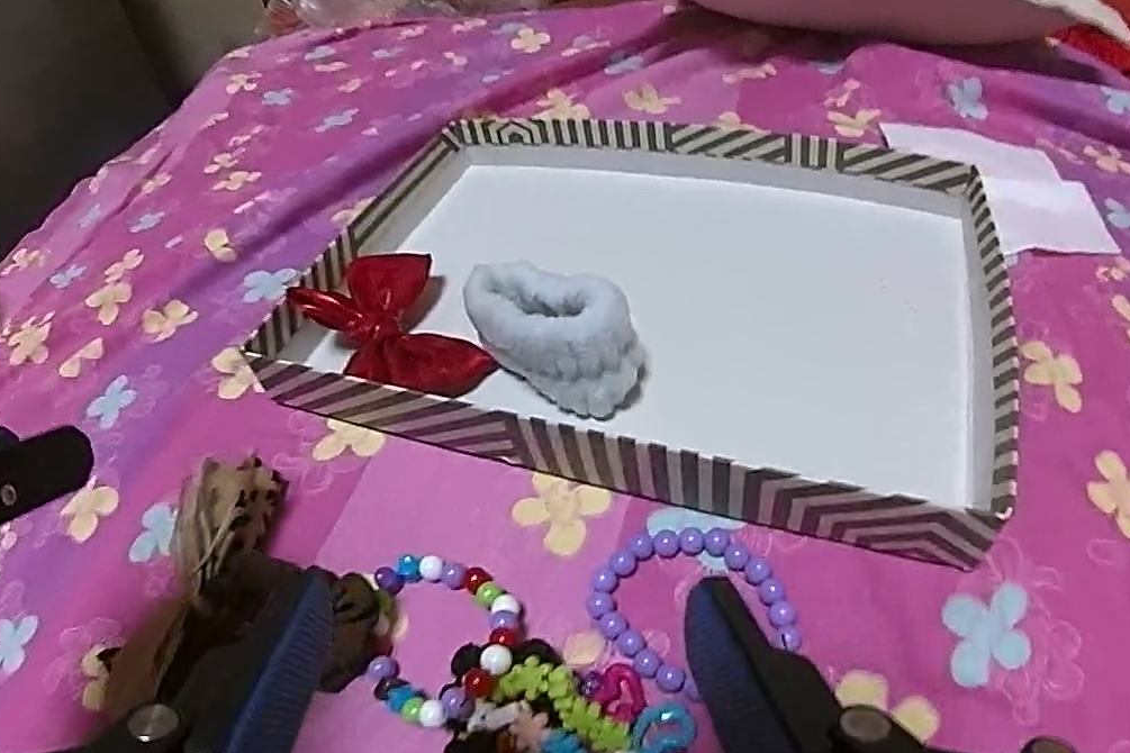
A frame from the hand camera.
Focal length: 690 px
To end up at the white paper located at (1037, 190), should the striped tray located at (643, 470) be nudged left or right? right
At a 1 in opening, is the pale blue scrunchie too wide for the gripper fingers? (Y/N) Y
Should the brown-beige bow located at (223, 527) go left or right if it is to be horizontally centred in this photo? right
Horizontally in the image, is the red bow located at (431, 364) on the left or the right of the striped tray located at (643, 470)? left
To end up at the white paper located at (1037, 190), should the pale blue scrunchie be nudged left or right? right
